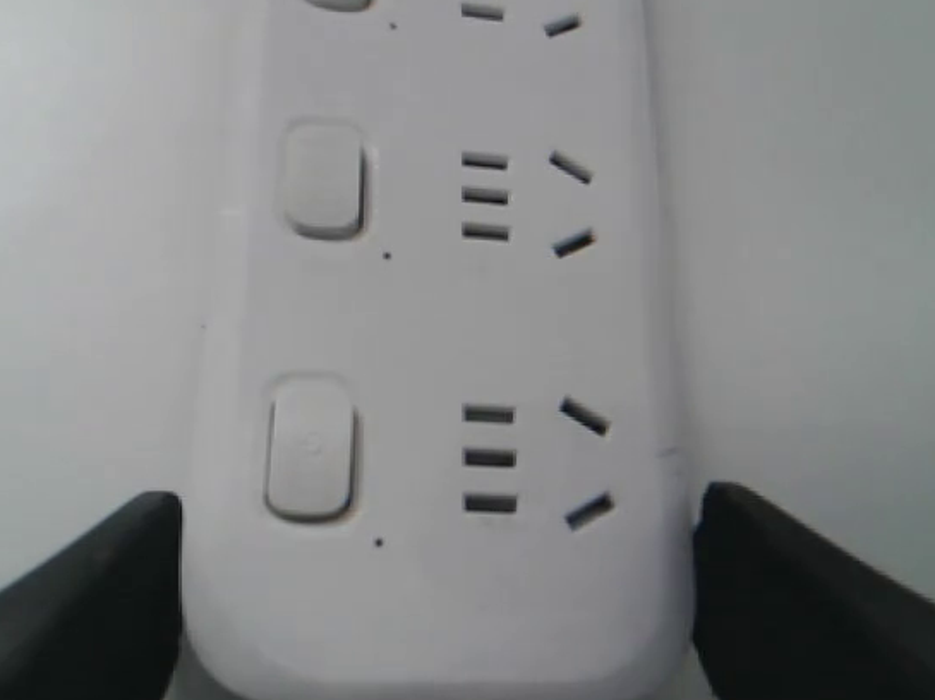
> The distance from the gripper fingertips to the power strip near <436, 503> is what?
The fingertips are 1.3 centimetres from the power strip near <436, 503>.
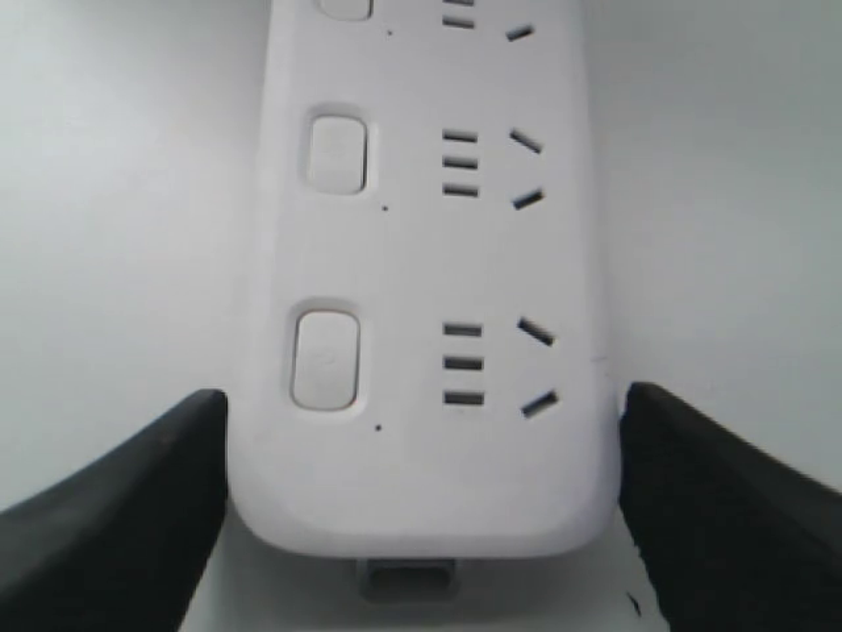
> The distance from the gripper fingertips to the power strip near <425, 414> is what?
The fingertips are 1.0 centimetres from the power strip near <425, 414>.
